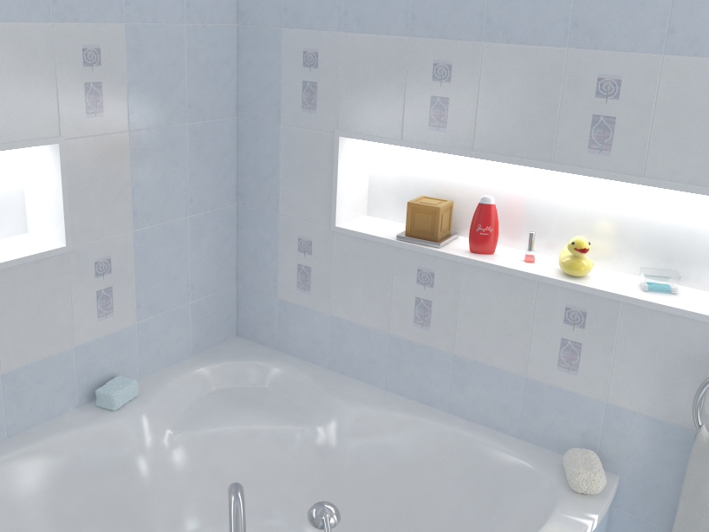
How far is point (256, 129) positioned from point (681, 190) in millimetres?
1483

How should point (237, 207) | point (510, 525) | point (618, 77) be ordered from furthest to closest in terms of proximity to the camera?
point (237, 207), point (510, 525), point (618, 77)

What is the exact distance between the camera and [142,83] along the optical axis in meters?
2.45

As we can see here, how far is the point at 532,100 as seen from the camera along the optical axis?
219cm

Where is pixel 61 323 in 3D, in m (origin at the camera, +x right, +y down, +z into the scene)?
(-0.92, 0.18, 2.40)

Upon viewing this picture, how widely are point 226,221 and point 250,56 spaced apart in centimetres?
62

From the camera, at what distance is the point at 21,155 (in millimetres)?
2365

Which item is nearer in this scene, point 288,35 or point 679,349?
point 679,349

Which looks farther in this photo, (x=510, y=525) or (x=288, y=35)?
(x=288, y=35)

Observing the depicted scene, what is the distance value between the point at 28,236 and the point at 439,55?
4.59 feet

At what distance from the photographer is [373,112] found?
2.50 meters

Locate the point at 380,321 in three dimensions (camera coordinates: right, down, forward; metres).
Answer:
(0.09, 0.19, 2.69)

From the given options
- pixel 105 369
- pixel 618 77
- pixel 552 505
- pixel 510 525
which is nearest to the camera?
pixel 618 77

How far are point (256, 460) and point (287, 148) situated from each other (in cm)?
110

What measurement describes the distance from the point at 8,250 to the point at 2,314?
193mm

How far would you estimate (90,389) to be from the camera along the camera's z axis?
2.56 m

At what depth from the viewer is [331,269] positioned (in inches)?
109

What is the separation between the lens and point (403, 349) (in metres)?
2.67

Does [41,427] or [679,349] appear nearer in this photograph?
[679,349]

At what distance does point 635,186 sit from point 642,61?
414 millimetres

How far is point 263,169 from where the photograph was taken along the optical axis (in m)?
2.83

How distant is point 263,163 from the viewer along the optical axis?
283 cm

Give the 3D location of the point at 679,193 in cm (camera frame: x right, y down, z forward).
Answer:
(93, -21, 220)
